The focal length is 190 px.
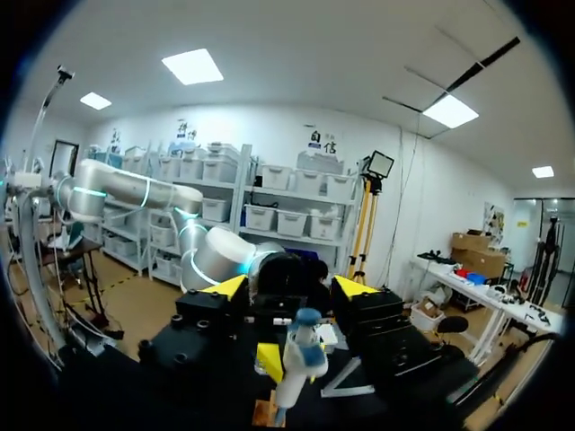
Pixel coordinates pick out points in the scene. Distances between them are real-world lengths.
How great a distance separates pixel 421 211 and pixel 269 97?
2.71 m

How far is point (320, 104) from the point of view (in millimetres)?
2248

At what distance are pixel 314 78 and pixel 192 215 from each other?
1.90 m

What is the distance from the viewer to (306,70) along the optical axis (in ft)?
5.14

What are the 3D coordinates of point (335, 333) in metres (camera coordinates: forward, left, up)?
(0.604, -0.170, -0.477)

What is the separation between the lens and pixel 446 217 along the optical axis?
7.700 ft

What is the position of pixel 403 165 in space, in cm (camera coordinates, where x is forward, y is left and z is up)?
(233.3, -161.6, 63.6)

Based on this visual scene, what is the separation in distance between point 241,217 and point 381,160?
1.49 metres

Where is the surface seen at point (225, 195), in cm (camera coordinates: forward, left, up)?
(227.6, 82.0, 18.3)

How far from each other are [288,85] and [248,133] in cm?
83.6

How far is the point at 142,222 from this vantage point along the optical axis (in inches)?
83.78

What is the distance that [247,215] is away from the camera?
70.29 inches

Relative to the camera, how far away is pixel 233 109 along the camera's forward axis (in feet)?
7.72

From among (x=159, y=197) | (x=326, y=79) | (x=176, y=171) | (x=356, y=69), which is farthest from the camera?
(x=176, y=171)

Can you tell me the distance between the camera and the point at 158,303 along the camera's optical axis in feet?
4.88

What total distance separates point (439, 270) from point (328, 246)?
56.78 inches

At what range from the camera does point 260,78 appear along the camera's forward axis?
1.78m

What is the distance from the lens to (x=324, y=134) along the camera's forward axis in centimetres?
234.0

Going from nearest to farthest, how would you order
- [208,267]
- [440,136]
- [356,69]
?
[208,267]
[356,69]
[440,136]

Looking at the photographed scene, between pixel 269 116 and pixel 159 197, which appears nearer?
pixel 159 197

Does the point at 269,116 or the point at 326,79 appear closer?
the point at 326,79

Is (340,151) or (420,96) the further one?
(340,151)

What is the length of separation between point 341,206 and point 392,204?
780mm
